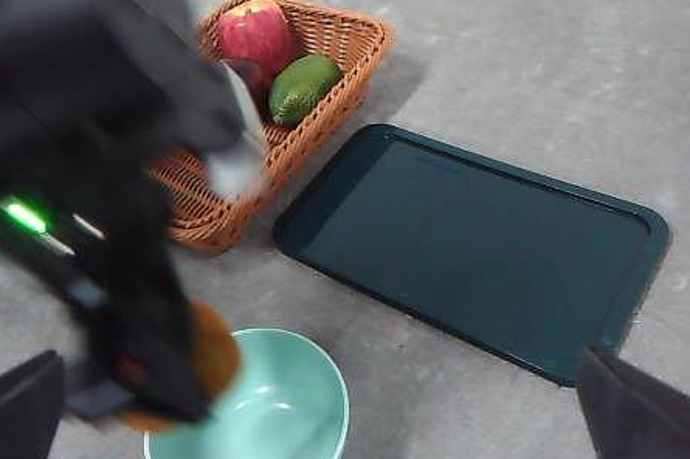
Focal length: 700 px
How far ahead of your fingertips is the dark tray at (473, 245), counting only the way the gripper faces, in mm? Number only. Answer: 375
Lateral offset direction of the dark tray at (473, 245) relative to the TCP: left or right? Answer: right
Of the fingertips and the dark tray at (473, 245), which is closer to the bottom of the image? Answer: the fingertips
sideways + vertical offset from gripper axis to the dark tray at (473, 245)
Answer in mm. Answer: 115 right, 149 down
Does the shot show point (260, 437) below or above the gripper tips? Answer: below
